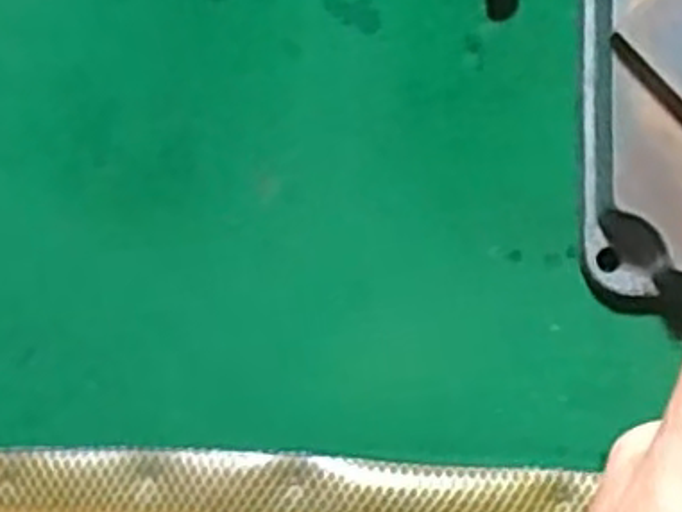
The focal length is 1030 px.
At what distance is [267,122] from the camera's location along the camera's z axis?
0.34m

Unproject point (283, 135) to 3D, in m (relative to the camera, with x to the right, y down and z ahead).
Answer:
(-0.018, -0.038, 0.338)

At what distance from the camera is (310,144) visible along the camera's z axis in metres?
0.34

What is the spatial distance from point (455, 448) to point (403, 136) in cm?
10.1

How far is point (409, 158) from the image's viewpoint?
33.5 cm

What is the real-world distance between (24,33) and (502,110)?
6.19 inches

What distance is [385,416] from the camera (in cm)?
32.4

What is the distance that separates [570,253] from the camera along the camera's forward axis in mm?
323

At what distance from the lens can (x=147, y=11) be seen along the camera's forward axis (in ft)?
1.13

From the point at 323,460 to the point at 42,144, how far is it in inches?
5.39

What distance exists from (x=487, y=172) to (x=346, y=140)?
4.7 cm

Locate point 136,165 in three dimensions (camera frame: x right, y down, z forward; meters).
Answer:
(-0.065, -0.028, 0.336)

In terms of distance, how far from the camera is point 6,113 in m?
0.34

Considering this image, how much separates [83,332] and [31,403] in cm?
2.8

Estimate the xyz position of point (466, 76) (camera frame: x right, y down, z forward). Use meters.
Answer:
(0.040, -0.056, 0.334)

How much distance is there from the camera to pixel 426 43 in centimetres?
33.7

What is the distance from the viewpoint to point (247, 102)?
1.110 ft
